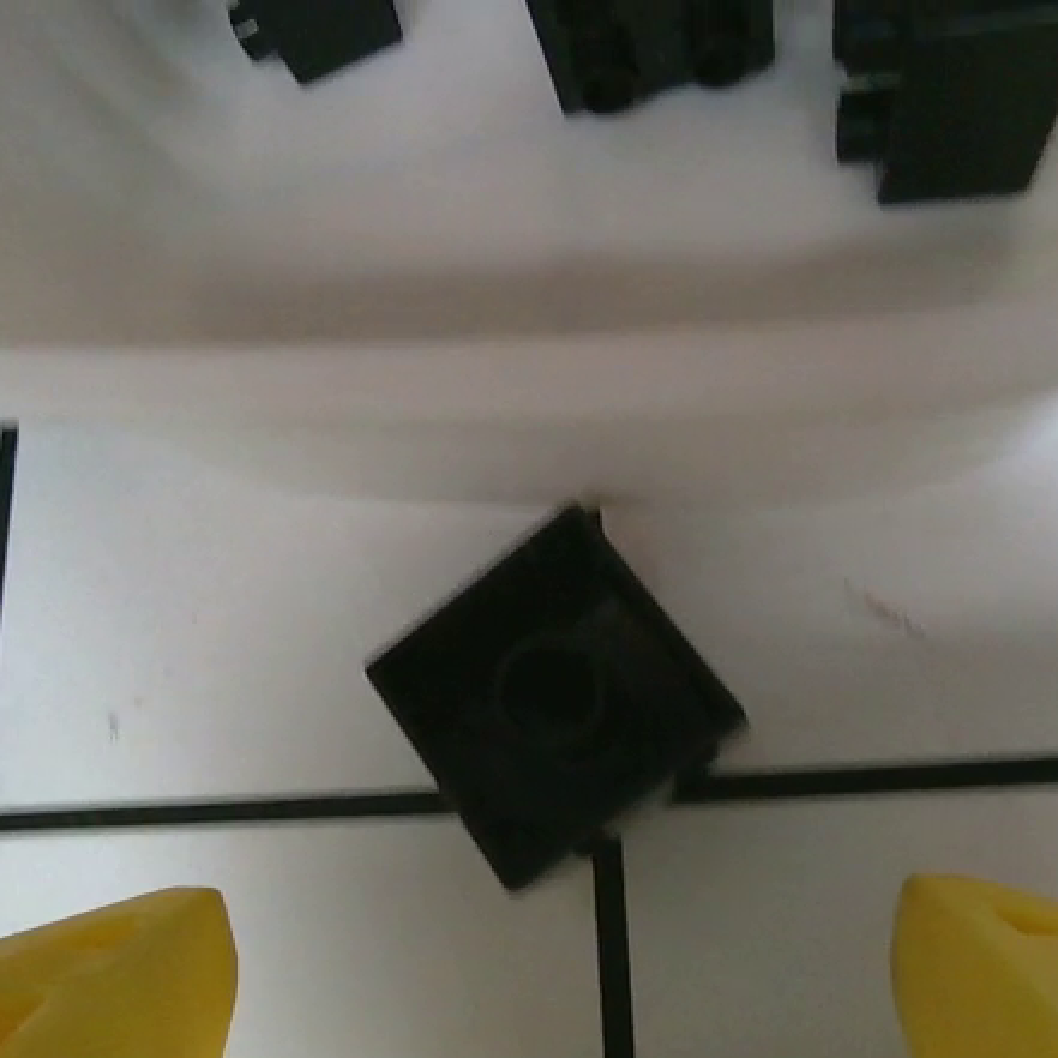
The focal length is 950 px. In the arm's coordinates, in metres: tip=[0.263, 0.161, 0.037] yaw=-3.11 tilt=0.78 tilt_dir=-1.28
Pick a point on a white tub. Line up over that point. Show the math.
White tub: at (490, 361)
Where the gripper would land: (613, 918)
Gap right in the picture ≈ 0.006 m (measured in the arm's xy plane; from this camera angle, the point appears left of the landing spot)
Gap up in the picture ≈ 0.041 m
Picture right, in the arm's axes = (cos(yaw), sin(yaw)) = (cos(-3.11), sin(-3.11)) = (-1.000, -0.032)
Picture up, in the arm's axes = (-sin(yaw), cos(yaw)) = (0.032, -1.000)
Move = gap right · picture right + gap up · picture up = 0.006 · (-1.000, -0.032) + 0.041 · (0.032, -1.000) = (-0.005, -0.041) m
Target = tip + move = (0.263, 0.161) + (-0.005, -0.041) = (0.258, 0.120) m
Length of the move = √((-0.005)² + (-0.041)²) = 0.041 m
Lined up before the move (within 0.02 m)? 0.041 ≥ 0.02, so no
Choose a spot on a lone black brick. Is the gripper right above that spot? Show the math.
Lone black brick: at (555, 692)
Where the gripper would land: (613, 918)
Gap right in the picture ≈ 0.000 m
Gap up in the picture ≈ 0.025 m
Picture right, in the arm's axes = (cos(yaw), sin(yaw)) = (cos(-3.11), sin(-3.11)) = (-1.000, -0.032)
Picture up, in the arm's axes = (-sin(yaw), cos(yaw)) = (0.032, -1.000)
Move = gap right · picture right + gap up · picture up = 0.000 · (-1.000, -0.032) + 0.025 · (0.032, -1.000) = (0.001, -0.025) m
Target = tip + move = (0.263, 0.161) + (0.001, -0.025) = (0.264, 0.136) m
Length of the move = √(0.001² + (-0.025)²) = 0.025 m
Lined up (within 0.02 m)? 0.025 ≥ 0.02, so no
